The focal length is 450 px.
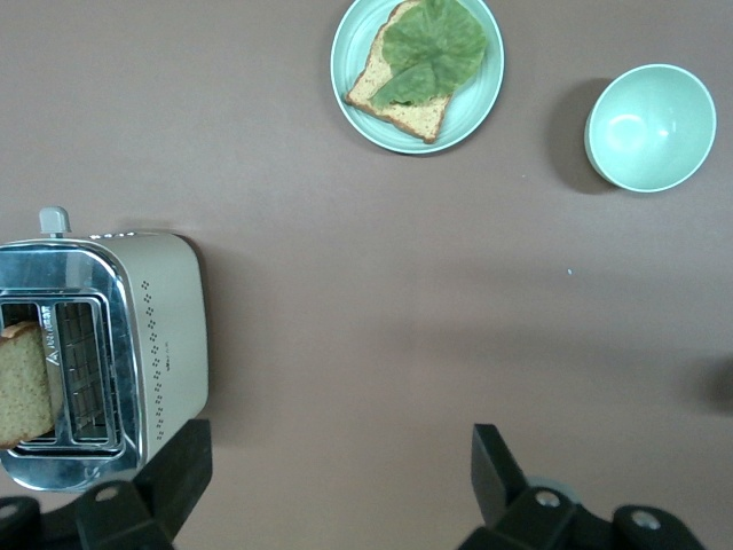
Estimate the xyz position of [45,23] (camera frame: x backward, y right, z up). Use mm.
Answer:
(-539, -396, 313)

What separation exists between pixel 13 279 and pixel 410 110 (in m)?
0.436

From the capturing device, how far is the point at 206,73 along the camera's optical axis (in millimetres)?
541

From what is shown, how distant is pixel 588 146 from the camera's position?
1.647 ft

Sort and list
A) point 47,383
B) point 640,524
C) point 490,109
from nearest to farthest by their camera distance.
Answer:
point 640,524 < point 47,383 < point 490,109

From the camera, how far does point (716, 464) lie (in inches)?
23.38

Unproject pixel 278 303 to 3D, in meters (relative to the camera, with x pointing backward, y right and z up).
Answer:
(-0.583, -0.120, -0.030)

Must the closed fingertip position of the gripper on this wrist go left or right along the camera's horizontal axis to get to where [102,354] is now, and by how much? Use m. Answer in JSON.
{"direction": "left", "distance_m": 0.239}

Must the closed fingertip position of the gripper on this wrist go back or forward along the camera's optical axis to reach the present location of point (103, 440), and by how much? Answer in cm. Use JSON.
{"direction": "forward", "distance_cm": 26.4}

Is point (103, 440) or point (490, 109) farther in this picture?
point (490, 109)

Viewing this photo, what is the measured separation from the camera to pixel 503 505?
0.115 meters

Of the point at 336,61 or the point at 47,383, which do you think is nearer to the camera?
the point at 47,383

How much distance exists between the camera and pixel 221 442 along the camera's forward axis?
61.8cm

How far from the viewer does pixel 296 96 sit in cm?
54.1

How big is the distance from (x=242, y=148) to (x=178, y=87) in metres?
0.107

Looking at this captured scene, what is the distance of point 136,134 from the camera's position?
1.823 ft

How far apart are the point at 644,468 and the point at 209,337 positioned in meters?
0.616

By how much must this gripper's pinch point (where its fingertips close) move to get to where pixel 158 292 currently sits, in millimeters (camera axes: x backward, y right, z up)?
(-292, -208, 49)

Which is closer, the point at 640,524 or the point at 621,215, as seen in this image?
the point at 640,524

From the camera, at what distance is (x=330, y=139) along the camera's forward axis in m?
0.548

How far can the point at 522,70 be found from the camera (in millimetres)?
527

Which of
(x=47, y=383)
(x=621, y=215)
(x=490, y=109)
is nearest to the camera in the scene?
(x=47, y=383)

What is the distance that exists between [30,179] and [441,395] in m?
0.607

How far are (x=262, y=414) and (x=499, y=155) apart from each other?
461mm

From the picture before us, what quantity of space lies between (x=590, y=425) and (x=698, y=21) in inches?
20.05

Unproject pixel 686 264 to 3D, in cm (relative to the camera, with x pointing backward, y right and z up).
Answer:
(-55.4, 39.9, 2.0)

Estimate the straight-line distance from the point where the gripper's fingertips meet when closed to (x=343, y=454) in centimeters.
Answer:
48.4
